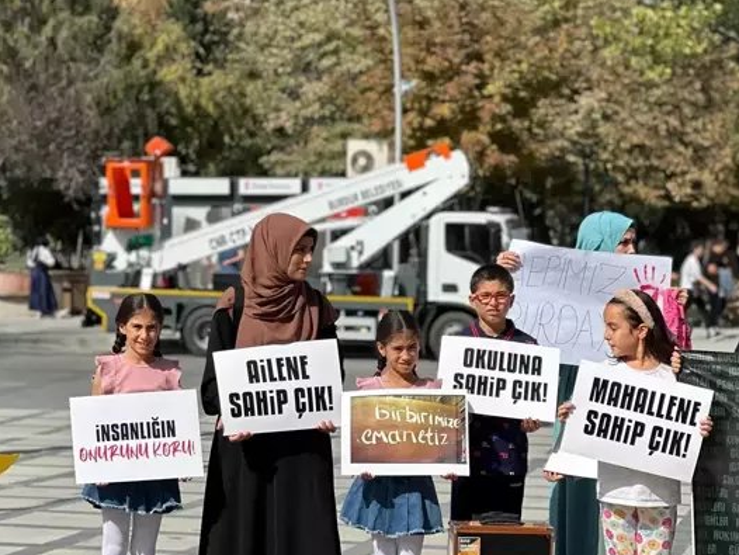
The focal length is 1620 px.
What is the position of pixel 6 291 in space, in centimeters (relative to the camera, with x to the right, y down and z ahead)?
(-798, 31, 3550)

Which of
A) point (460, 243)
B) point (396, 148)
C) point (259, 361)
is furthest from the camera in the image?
point (396, 148)

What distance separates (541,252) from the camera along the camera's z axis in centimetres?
800

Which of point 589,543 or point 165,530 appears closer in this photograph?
point 589,543

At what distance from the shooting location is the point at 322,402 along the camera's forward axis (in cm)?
650

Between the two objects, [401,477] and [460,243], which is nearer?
[401,477]

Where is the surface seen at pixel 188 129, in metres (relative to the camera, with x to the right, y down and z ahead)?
(-4.63, -3.78, 41.47)

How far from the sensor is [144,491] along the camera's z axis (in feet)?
22.8

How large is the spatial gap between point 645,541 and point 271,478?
1543mm

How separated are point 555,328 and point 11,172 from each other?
98.5 ft

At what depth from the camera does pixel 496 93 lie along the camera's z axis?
1285 inches

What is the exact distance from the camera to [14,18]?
123ft

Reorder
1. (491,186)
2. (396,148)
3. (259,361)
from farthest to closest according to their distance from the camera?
(491,186) → (396,148) → (259,361)

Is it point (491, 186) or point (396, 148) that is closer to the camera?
point (396, 148)

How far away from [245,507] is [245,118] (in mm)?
36740

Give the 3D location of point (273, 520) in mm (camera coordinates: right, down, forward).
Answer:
(-385, 971, 6453)

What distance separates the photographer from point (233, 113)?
42.0 m

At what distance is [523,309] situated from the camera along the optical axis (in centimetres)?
815

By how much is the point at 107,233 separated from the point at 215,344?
19.9m

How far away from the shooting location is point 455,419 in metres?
6.61

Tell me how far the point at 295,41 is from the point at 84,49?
5.59 m

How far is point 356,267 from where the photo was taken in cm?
2480

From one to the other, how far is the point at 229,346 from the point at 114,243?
65.1 ft
